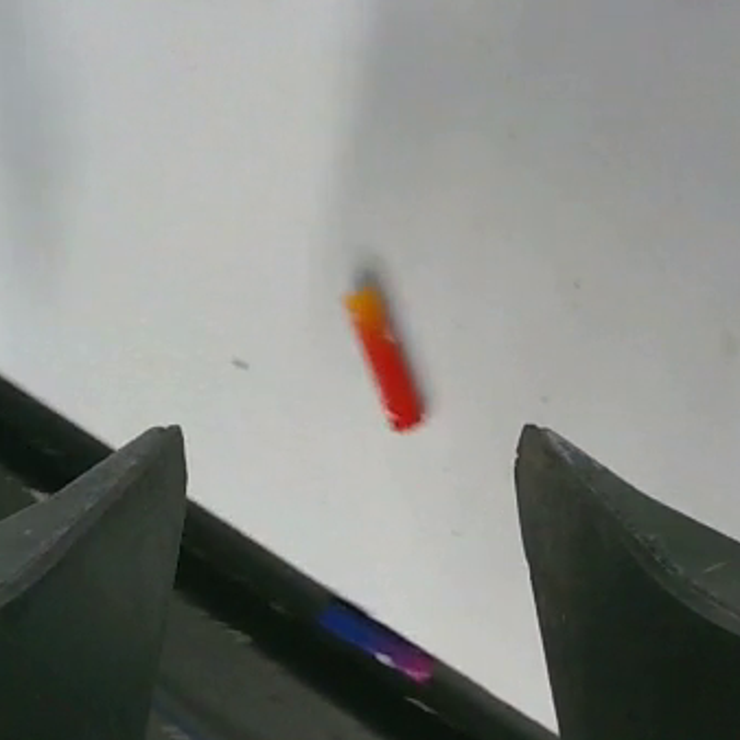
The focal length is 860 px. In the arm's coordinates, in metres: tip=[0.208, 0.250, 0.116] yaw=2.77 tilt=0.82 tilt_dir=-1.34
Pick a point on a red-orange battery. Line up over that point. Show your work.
Red-orange battery: at (368, 305)
Where the gripper would land: (541, 337)
Gap right in the image ≈ -0.048 m
Gap up in the image ≈ 0.006 m
Image right, in the arm's axes = (cos(yaw), sin(yaw)) = (cos(2.77), sin(2.77)) = (-0.932, 0.363)
Image up, in the arm's axes = (-sin(yaw), cos(yaw)) = (-0.363, -0.932)
Move = gap right × image right + gap up × image up = -0.048 × (-0.932, 0.363) + 0.006 × (-0.363, -0.932) = (0.043, -0.023) m
New position = tip + move = (0.208, 0.250) + (0.043, -0.023) = (0.251, 0.227) m
Distance to move = √(0.043² + (-0.023)²) = 0.049 m
Lined up before the move (within 0.02 m)? 0.049 ≥ 0.02, so no
